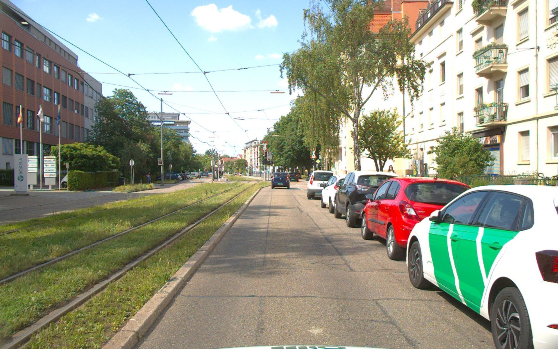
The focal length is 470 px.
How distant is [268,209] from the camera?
19.4 meters

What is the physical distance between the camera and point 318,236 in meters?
11.4

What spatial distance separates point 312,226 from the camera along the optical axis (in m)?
13.2

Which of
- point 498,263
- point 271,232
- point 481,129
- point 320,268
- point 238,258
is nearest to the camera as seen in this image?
point 498,263

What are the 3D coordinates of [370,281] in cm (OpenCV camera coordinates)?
(124, 149, 667)

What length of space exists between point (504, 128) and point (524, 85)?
2801 mm

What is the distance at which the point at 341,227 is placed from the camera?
1330cm

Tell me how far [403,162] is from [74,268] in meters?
45.3

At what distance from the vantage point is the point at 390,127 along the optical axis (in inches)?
1662

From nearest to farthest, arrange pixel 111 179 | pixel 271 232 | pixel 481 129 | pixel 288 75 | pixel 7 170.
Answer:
pixel 271 232 → pixel 288 75 → pixel 481 129 → pixel 111 179 → pixel 7 170

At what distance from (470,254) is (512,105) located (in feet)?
83.8

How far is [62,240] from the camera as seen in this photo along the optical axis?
32.9 ft

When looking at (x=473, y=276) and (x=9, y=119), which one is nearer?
(x=473, y=276)

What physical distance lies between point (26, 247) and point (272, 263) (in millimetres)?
4789

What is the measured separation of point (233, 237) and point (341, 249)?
107 inches

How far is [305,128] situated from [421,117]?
12.1 m

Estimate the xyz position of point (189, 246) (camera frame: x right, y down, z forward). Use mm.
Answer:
(-1913, 1454, 9591)

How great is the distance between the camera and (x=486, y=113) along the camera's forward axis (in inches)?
1148

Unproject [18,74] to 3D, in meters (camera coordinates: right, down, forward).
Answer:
(-35.38, -12.34, 62.54)

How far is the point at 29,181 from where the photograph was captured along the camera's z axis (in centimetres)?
3396

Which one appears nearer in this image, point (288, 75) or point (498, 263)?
point (498, 263)

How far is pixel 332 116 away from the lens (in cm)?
3963

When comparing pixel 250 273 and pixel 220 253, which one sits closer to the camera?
pixel 250 273
